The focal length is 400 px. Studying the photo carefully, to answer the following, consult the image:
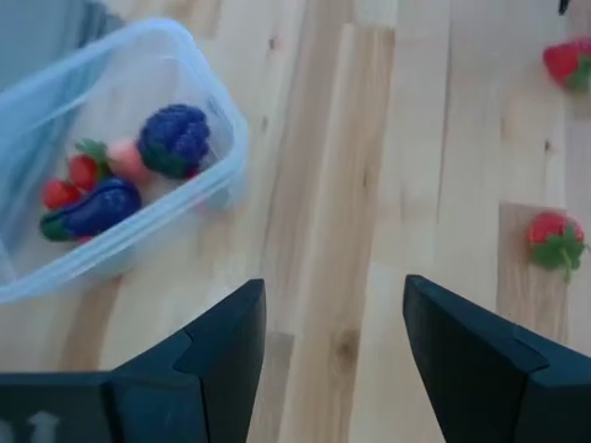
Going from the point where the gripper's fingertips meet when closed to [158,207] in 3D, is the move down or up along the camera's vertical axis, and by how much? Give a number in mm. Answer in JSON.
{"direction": "up", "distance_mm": 28}

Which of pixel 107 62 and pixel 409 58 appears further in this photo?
pixel 409 58

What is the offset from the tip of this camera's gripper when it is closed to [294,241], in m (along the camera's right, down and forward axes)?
(-0.011, -0.006, 0.180)

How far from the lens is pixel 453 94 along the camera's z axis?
12.42 inches

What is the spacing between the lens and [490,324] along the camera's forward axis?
0.242 ft

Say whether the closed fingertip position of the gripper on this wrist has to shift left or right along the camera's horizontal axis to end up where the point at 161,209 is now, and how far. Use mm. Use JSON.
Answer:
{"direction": "left", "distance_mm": 81}

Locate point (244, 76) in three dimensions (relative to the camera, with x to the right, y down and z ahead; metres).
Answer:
(-0.043, -0.121, 0.334)

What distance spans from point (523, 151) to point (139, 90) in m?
0.311

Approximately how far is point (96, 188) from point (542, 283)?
30.9cm

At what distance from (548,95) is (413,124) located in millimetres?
109

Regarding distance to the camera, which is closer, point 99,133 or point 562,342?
point 562,342

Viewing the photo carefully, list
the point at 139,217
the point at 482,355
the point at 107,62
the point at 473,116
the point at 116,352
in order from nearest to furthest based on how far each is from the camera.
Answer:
the point at 482,355 < the point at 139,217 < the point at 107,62 < the point at 116,352 < the point at 473,116

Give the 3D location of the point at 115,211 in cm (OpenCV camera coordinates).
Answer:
(-12.2, -0.7, 26.8)

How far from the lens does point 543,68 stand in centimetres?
31.7

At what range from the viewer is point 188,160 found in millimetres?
274

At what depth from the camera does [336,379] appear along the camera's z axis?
0.260 m

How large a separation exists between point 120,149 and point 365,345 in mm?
219

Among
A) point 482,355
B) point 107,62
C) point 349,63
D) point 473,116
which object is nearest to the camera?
point 482,355

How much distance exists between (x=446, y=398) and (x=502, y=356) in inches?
0.96

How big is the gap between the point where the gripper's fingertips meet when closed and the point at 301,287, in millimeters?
172

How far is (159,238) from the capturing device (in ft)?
0.969

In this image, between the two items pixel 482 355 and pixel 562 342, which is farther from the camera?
pixel 562 342

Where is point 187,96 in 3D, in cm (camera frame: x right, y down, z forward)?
(-9.0, -10.4, 33.2)

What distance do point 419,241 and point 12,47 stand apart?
0.376m

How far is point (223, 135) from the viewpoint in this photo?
0.317m

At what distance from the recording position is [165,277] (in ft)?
0.944

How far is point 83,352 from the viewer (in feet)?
0.905
